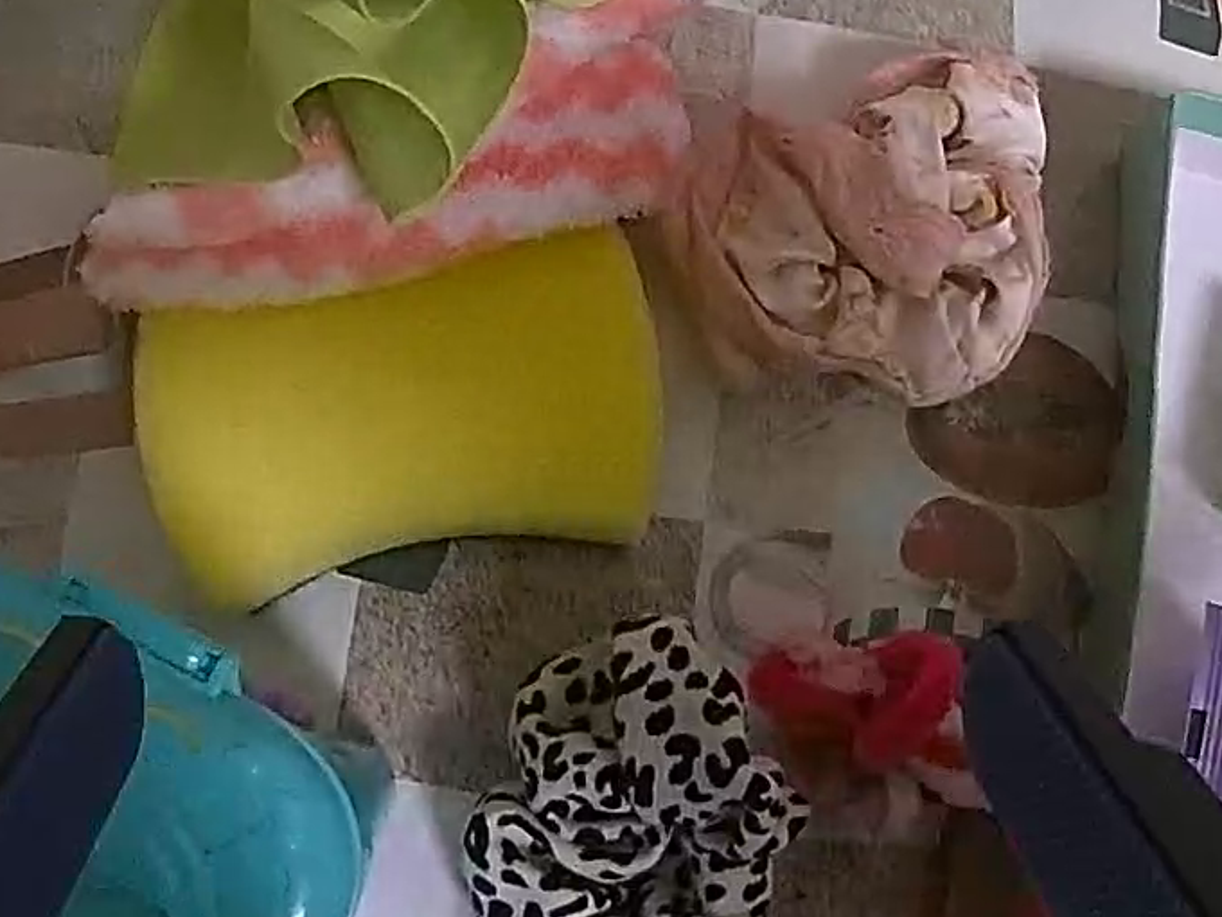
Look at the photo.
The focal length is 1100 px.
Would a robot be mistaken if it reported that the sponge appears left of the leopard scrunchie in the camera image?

no

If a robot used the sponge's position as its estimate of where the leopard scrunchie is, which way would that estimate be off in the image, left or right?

left

